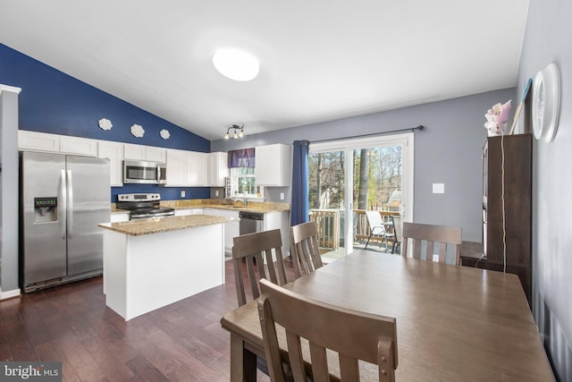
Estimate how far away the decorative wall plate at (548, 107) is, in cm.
119.9
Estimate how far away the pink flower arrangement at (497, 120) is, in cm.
201.4
